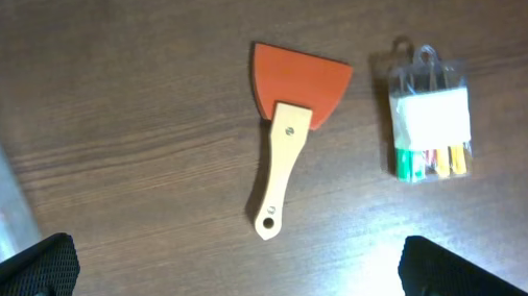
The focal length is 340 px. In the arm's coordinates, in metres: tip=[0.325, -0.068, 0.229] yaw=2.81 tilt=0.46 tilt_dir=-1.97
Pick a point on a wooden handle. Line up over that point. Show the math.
Wooden handle: pixel (292, 117)
Spot straight below the gripper: (228, 169)
Gap right in the picture ≈ 0.061 m
Gap up in the picture ≈ 0.050 m
Picture right, in the arm's axes = (cos(yaw), sin(yaw)) = (cos(2.81), sin(2.81)) = (-0.946, 0.326)
Picture up, in the arm's axes = (-sin(yaw), cos(yaw)) = (-0.326, -0.946)
Move = gap right * picture right + gap up * picture up = 0.061 * (-0.946, 0.326) + 0.050 * (-0.326, -0.946) = (-0.074, -0.027) m
Target = tip + move = (0.325, -0.068) + (-0.074, -0.027) = (0.251, -0.095) m
Distance to move = sqrt((-0.074)^2 + (-0.027)^2) = 0.079 m
Lined up already (within 0.02 m)? 0.079 >= 0.02, so no
